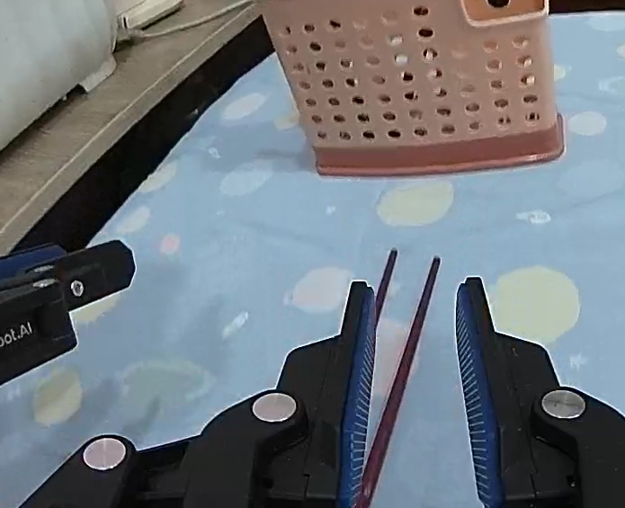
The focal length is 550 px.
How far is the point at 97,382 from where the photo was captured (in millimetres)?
341

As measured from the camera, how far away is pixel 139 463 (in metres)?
0.08

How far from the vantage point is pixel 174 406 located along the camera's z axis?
0.31m

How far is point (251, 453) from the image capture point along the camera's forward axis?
0.07 metres

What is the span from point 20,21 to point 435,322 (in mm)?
459

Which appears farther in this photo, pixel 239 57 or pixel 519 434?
pixel 239 57

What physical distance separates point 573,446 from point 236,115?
20.02 inches

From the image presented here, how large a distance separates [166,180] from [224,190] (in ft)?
0.25

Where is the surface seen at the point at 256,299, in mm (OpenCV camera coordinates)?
(-35, 29, 349)

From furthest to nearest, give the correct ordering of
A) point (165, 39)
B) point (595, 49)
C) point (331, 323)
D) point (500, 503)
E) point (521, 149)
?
point (165, 39)
point (595, 49)
point (521, 149)
point (331, 323)
point (500, 503)

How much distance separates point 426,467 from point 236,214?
24.8 centimetres

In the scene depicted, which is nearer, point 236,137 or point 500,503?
point 500,503

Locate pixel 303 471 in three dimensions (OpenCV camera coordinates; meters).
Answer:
(-0.002, 0.031, 0.076)

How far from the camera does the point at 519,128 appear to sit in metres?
0.34

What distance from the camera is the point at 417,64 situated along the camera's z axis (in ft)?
1.06

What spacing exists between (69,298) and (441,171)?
274 millimetres

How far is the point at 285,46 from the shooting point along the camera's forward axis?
14.00 inches

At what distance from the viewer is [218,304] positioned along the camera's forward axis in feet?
1.17

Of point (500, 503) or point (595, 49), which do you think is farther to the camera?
point (595, 49)

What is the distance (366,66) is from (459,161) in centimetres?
9.3

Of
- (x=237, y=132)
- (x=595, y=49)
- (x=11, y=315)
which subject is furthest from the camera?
(x=237, y=132)

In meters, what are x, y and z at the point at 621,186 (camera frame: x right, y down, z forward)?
(0.188, -0.037, 0.303)

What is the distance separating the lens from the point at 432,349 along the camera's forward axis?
278 millimetres
